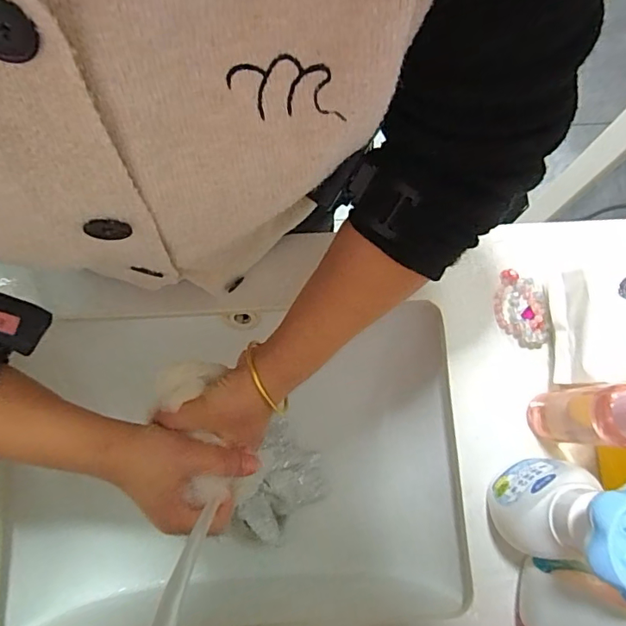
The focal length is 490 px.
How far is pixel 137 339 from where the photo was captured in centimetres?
63.0

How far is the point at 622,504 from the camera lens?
0.938 feet

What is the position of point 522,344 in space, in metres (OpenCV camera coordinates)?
(0.208, 0.031, 0.488)

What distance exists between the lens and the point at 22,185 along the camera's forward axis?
0.640 ft

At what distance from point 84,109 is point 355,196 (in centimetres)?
19.7

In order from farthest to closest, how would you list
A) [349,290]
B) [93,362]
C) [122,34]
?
[93,362], [349,290], [122,34]

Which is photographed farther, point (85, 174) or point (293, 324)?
point (293, 324)

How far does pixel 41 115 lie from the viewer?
17.8cm

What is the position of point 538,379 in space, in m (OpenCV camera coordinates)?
(0.224, 0.066, 0.485)

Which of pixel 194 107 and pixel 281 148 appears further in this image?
pixel 281 148

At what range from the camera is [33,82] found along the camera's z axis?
0.168 metres

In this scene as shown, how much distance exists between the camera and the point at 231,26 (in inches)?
6.97

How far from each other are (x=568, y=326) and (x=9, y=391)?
450mm

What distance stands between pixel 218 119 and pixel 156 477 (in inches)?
10.84

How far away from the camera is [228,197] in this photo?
0.235m

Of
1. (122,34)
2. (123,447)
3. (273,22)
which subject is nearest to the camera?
(122,34)

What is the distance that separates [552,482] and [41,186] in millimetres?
391

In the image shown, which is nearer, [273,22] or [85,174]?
[273,22]

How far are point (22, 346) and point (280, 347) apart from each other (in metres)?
0.175

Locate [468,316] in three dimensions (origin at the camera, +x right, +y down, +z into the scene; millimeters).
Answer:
(158, 3, 497)

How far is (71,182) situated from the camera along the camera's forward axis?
7.98 inches

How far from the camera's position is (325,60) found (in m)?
0.190

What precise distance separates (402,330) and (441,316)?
0.076 meters
